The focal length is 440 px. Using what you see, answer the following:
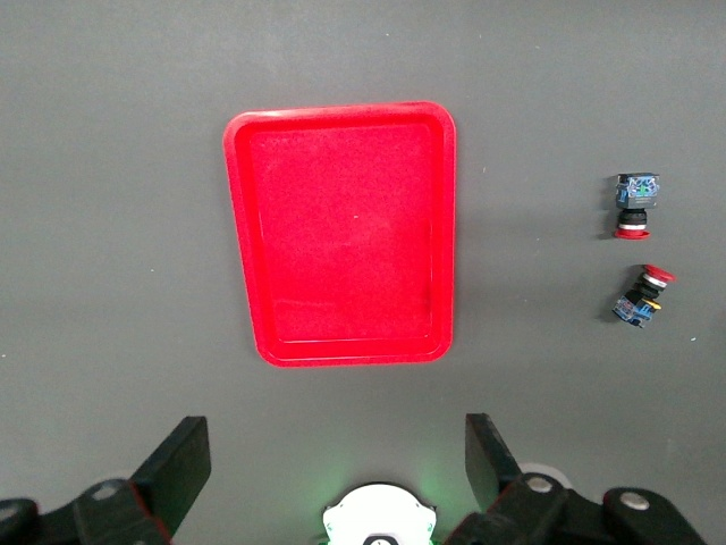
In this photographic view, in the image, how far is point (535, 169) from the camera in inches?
21.01

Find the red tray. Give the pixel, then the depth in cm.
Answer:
[342,232], 56.3 cm

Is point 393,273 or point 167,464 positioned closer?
point 167,464

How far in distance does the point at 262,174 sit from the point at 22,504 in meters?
0.48

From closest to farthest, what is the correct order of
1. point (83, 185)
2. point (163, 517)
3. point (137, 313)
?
point (163, 517), point (83, 185), point (137, 313)

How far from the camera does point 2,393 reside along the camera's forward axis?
2.166 feet

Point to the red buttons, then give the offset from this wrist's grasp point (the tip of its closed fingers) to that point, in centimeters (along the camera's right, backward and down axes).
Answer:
(634, 209), offset (33.8, -36.9, -14.5)

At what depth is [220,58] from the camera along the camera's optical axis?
0.49 m

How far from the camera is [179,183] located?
21.43 inches

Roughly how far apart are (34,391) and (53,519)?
711 millimetres

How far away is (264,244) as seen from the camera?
1.873ft

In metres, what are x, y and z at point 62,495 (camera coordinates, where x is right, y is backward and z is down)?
(-0.511, -0.734, 0.367)

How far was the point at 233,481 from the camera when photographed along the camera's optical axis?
2.357 feet

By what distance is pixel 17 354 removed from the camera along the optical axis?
2.087 ft

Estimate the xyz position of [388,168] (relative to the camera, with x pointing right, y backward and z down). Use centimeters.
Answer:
(2.7, -53.4, -13.2)

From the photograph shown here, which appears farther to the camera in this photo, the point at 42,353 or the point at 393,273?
the point at 42,353

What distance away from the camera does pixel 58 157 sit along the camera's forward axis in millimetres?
535

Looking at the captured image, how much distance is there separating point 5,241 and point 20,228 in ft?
0.10

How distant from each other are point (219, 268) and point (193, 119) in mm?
187
